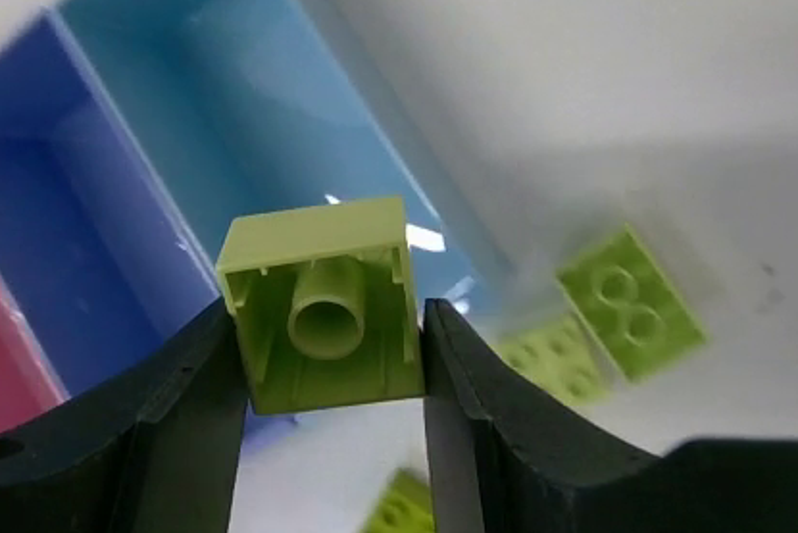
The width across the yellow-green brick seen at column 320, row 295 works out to 3 centimeters.
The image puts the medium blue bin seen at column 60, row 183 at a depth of 34 centimeters.
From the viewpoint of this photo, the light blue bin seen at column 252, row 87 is 31 centimeters away.
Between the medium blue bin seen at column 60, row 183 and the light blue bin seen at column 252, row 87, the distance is 10 centimeters.
